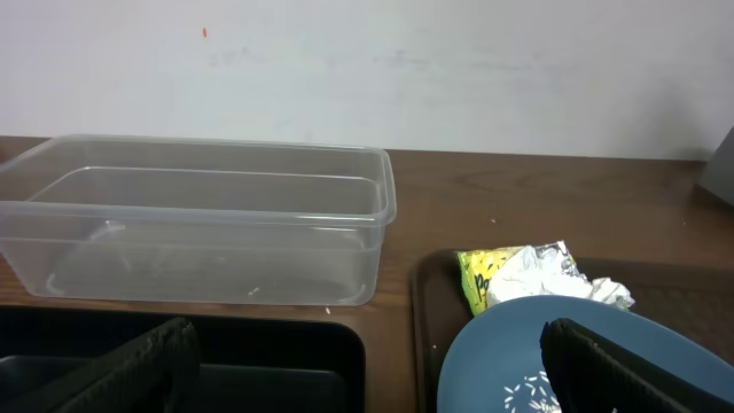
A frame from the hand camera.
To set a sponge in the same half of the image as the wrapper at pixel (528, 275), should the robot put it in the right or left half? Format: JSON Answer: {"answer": "right"}
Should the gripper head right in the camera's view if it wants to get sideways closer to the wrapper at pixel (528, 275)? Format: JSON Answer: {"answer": "yes"}
